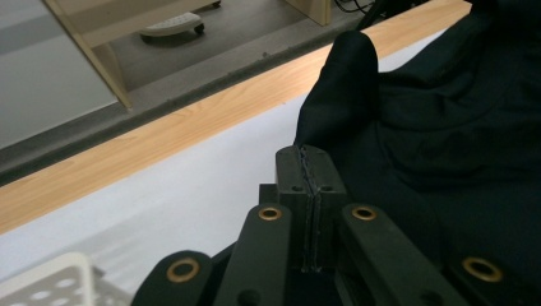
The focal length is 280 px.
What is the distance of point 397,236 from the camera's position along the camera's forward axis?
62mm

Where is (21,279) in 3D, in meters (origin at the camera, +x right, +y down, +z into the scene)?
(-0.149, 0.076, 0.164)

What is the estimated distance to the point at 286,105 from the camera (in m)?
0.346

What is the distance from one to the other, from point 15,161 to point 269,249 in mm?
1574

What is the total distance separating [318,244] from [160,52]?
1.797 meters

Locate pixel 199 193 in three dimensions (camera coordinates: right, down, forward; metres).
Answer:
(-0.073, 0.041, 0.283)

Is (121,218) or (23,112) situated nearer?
(121,218)

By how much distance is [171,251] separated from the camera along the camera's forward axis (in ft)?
0.818

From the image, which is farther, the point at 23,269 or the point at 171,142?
the point at 171,142

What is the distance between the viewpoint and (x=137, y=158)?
1.152 ft

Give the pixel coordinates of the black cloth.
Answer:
[447, 128]

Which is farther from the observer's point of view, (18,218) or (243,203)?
(18,218)

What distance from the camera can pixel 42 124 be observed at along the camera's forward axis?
1.192 m

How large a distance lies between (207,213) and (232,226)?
0.099ft

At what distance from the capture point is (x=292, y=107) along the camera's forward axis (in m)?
0.341

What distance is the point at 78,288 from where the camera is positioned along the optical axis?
18.2cm

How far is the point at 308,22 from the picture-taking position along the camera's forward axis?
1.633 metres

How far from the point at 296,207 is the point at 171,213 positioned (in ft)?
0.734
